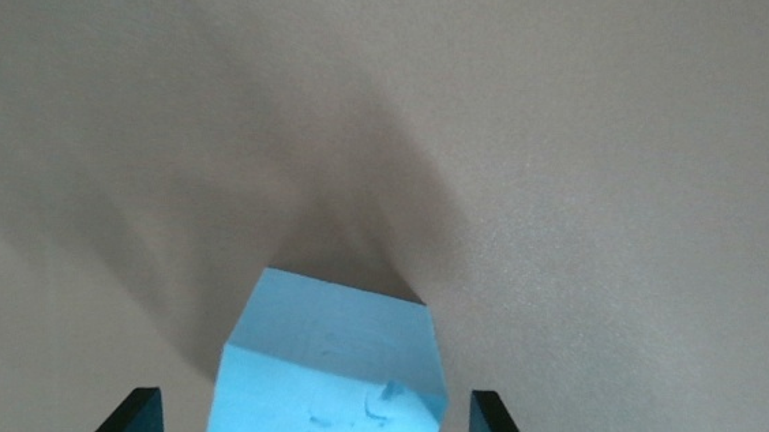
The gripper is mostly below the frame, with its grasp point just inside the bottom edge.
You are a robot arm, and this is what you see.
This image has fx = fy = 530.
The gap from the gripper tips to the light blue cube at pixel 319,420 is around 0.027 m.
